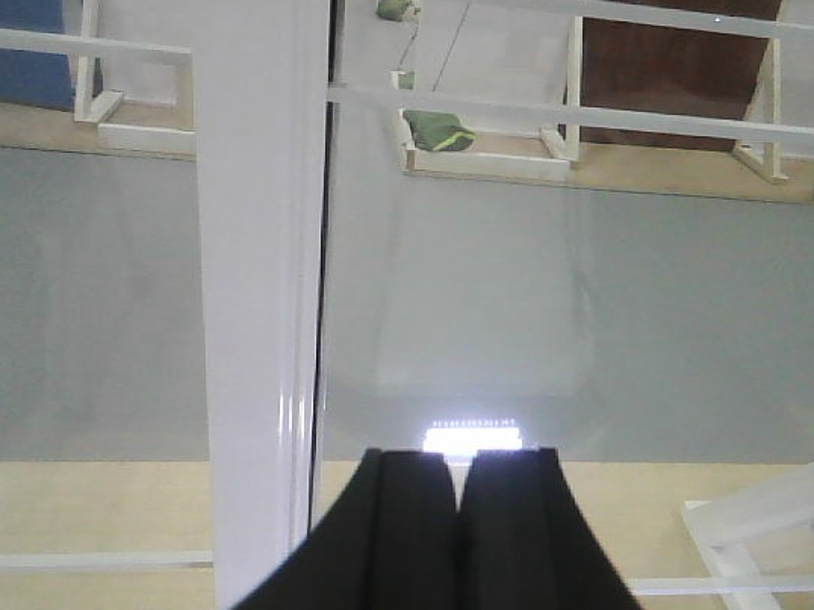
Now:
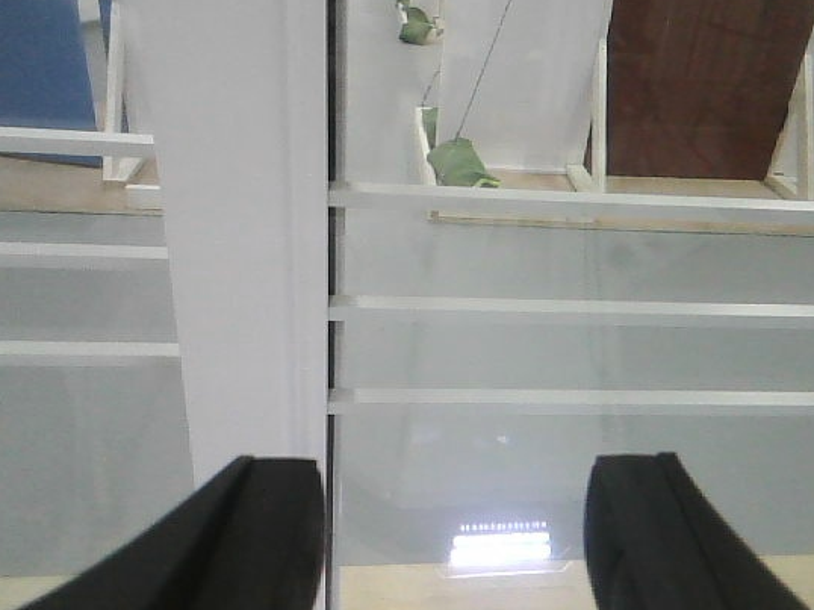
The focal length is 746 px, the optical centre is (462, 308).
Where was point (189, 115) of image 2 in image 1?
out of view
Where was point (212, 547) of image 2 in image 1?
on the gripper
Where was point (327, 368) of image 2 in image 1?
[329, 43]
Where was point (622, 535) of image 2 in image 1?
on the gripper
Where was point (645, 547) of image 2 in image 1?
on the gripper
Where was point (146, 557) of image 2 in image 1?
on the gripper
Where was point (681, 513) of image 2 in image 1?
on the gripper
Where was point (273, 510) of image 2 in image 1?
on the gripper
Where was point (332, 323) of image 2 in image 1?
out of view
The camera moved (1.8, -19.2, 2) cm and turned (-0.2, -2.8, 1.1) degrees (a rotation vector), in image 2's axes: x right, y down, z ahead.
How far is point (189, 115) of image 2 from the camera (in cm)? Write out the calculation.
In image 1: out of view, so can't triangulate
Depth by eye ≈ 34.0 cm
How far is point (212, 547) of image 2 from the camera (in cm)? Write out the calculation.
In image 1: it moves with the camera, so can't triangulate
Depth by eye ≈ 9.0 cm
